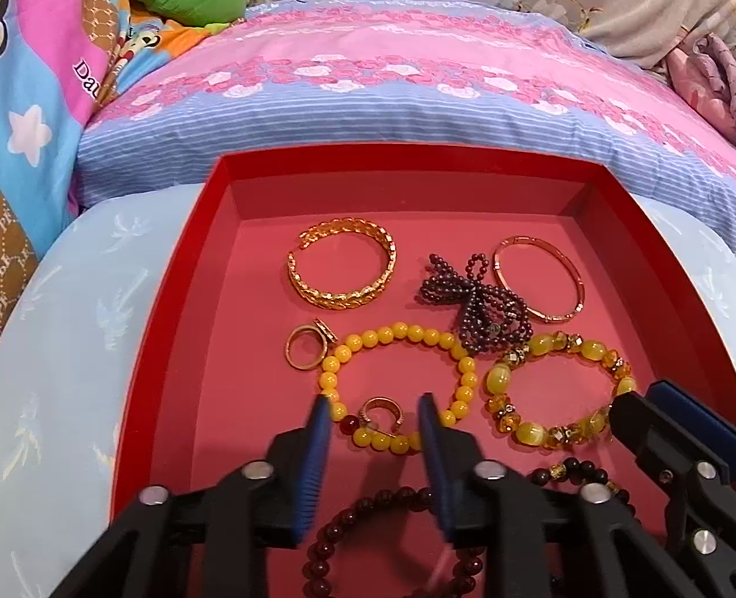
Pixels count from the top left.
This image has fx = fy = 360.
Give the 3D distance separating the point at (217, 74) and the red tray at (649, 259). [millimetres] They're about 432mm apart.
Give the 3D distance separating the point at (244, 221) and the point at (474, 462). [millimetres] They're about 190mm apart.
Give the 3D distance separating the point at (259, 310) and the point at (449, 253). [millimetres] They're about 107mm apart.
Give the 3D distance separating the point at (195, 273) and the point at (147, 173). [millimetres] They're about 213mm apart.
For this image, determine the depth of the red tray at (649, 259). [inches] Close to 6in.
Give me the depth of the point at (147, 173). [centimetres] It's roughly 28cm from the lens.
